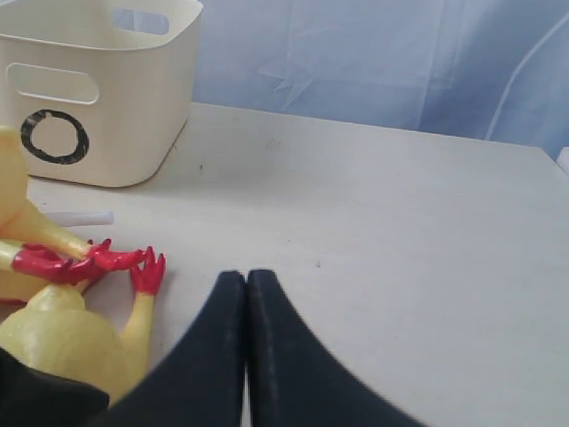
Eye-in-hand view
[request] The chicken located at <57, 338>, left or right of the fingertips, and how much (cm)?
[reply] That's 8.9 centimeters to the left.
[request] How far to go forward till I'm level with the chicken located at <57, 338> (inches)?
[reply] Still 3.8 inches.
